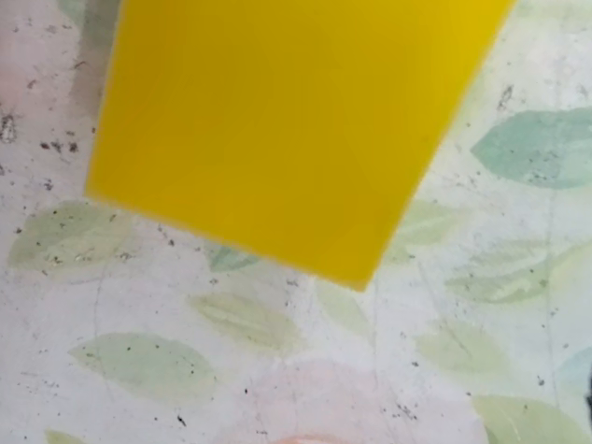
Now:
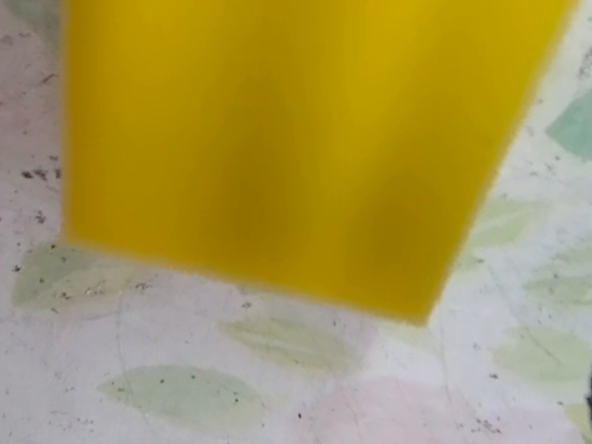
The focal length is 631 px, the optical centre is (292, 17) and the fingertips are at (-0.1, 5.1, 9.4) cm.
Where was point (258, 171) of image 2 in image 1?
[250, 151]
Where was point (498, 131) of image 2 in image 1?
[432, 135]
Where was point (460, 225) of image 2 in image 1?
[400, 213]
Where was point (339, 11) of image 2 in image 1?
[325, 35]
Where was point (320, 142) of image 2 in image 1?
[300, 133]
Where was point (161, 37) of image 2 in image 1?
[190, 42]
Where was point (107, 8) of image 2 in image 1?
[157, 10]
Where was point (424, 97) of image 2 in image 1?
[380, 109]
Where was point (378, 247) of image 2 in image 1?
[335, 220]
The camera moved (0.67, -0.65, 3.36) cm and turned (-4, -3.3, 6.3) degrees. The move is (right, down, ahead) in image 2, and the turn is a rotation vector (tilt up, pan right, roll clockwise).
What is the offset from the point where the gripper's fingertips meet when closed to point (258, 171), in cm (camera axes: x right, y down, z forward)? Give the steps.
In image 1: (250, 151)
Lens distortion: small
Without the rotation = (250, 151) rotated by (4, 3.3, -6.3) degrees = (299, 107)
Shift in y = 107 - 171 = -64 px
Pixels from centre = 107 - 17 = 90 px
Depth = (focal length * move down - pixels from centre * move ahead) / shift = (631 * (-0.65) - 90 * 3.36) / (-64) = (-410.15 - 302.4) / (-64) = -712.55 / (-64) = 11.1 cm
Right of the camera ≈ -0.6 cm
Down from the camera ≈ 2.5 cm
From the fingertips = (right, down, depth) - fingertips = (-0.6, 2.5, 11.1) - (-0.1, 5.1, 9.4) = (-0.5, -2.6, 1.7) cm
If I closed now, would that point be between the fingertips? no
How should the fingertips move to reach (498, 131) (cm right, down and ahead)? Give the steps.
In image 1: (432, 135)
Lens distortion: small
Without the rotation = (432, 135) rotated by (4, 3.3, -6.3) degrees = (479, 73)
Shift in y = 73 - 131 = -58 px
Pixels from centre = 73 - 17 = 56 px
Depth = (focal length * move down - pixels from centre * move ahead) / shift = (631 * (-0.65) - 56 * 3.36) / (-58) = (-410.15 - 188.16) / (-58) = -598.31 / (-58) = 10.3 cm
Right of the camera ≈ 3.4 cm
Down from the camera ≈ 1.7 cm
From the fingertips = (right, down, depth) - fingertips = (3.4, 1.7, 10.3) - (-0.1, 5.1, 9.4) = (3.5, -3.4, 0.9) cm
If I closed now, would that point be between the fingertips? no
